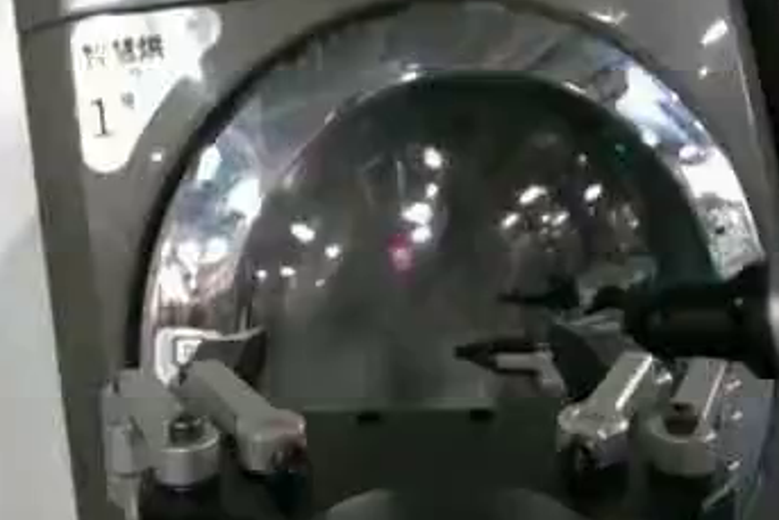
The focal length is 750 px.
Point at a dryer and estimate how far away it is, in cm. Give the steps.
Position in the image: (391, 85)
Endpoints: (46, 244), (775, 183)
Apparent span = sqrt((775 - 46)**2 + (244 - 183)**2) = 732 px
Physical span ~ 63.6 cm
Depth = focal length * physical span / apparent span = 750 * 63.6 / 732 = 65.2 cm
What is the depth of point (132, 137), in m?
0.587
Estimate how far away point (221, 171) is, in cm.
58.6
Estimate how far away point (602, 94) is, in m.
0.636
